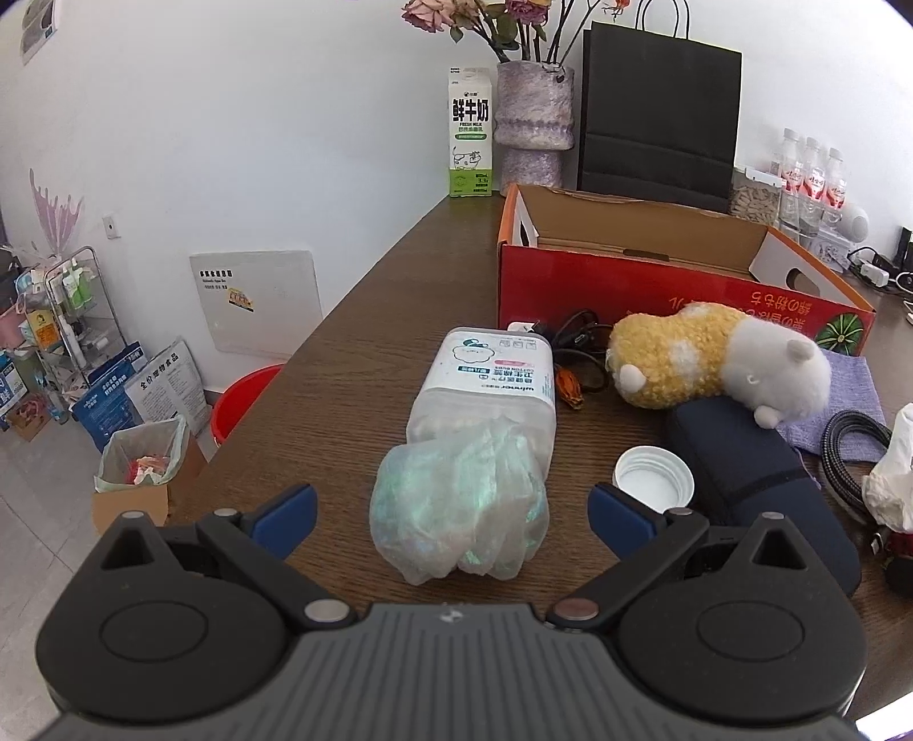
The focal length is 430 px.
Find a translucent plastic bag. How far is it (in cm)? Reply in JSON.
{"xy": [461, 500], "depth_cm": 13.4}
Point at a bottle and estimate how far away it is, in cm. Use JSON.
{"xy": [791, 166], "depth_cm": 52.3}
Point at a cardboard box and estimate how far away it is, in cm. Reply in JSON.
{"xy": [708, 256], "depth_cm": 44.1}
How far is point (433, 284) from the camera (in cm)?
39.2
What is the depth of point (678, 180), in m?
0.567
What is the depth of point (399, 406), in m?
0.253
